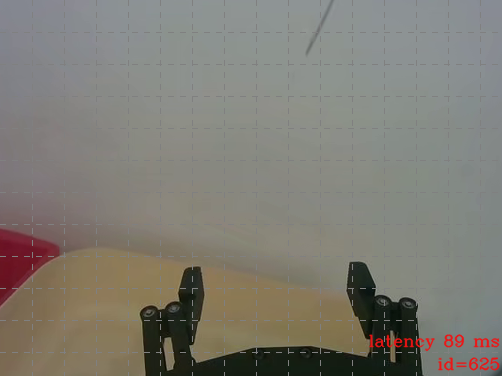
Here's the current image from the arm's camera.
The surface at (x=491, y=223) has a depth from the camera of 39.2 centimetres.
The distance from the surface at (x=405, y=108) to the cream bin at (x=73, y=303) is 38.7 centimetres.
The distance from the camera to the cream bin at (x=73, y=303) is 35.4 centimetres.
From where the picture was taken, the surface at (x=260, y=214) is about 40.2 centimetres away.
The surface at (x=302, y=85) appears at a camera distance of 33.7 centimetres.
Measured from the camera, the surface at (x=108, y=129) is 36.6 centimetres away.
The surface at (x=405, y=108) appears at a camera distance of 34.1 centimetres.
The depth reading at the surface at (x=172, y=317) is 14.2 centimetres.
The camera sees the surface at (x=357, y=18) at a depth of 30.9 centimetres.
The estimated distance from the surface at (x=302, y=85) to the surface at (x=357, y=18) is 7.5 centimetres.
